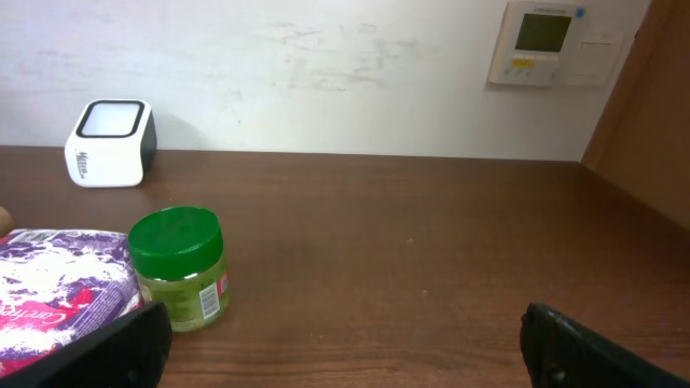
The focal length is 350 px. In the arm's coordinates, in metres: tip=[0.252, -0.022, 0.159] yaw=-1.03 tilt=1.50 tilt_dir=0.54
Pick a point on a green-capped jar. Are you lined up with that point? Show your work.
Green-capped jar: pixel (176, 237)
Spot straight below the gripper: below the picture
Error right in the picture ≈ -0.119 m
Error up in the picture ≈ 0.144 m
Picture right, in the arm's axes = (cos(yaw), sin(yaw)) = (cos(-1.03), sin(-1.03)) = (0.515, -0.857)
Picture up, in the arm's axes = (-sin(yaw), cos(yaw)) = (0.857, 0.515)
Move = error right × picture right + error up × picture up = -0.119 × (0.515, -0.857) + 0.144 × (0.857, 0.515) = (0.062, 0.176) m
New position = tip + move = (0.252, -0.022) + (0.062, 0.176) = (0.314, 0.154) m
Length of the move = √(0.062² + 0.176²) = 0.187 m
Lined up (within 0.02 m)? 0.187 ≥ 0.02, so no
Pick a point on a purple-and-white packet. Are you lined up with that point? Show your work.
Purple-and-white packet: pixel (68, 279)
Spot straight below the gripper: below the picture
Error right in the picture ≈ -0.187 m
Error up in the picture ≈ 0.116 m
Picture right, in the arm's axes = (cos(yaw), sin(yaw)) = (cos(-1.03), sin(-1.03)) = (0.515, -0.857)
Picture up, in the arm's axes = (-sin(yaw), cos(yaw)) = (0.857, 0.515)
Move = error right × picture right + error up × picture up = -0.187 × (0.515, -0.857) + 0.116 × (0.857, 0.515) = (0.003, 0.220) m
New position = tip + move = (0.252, -0.022) + (0.003, 0.220) = (0.255, 0.198) m
Length of the move = √(0.003² + 0.220²) = 0.220 m
Lined up (within 0.02 m)? 0.220 ≥ 0.02, so no
